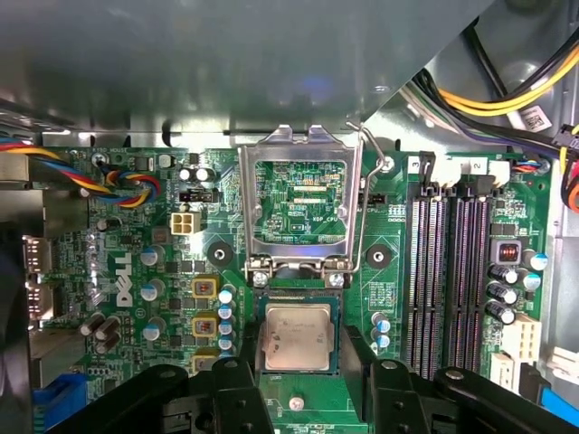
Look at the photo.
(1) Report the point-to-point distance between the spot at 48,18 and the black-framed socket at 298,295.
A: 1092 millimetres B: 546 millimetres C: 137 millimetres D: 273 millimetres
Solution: C: 137 millimetres
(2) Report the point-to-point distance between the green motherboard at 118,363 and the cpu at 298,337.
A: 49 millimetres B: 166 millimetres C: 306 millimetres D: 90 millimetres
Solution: D: 90 millimetres
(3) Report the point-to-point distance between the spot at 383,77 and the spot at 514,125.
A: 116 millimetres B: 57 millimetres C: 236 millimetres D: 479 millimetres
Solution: A: 116 millimetres
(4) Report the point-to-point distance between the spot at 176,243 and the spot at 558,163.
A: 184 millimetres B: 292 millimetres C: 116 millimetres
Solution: A: 184 millimetres
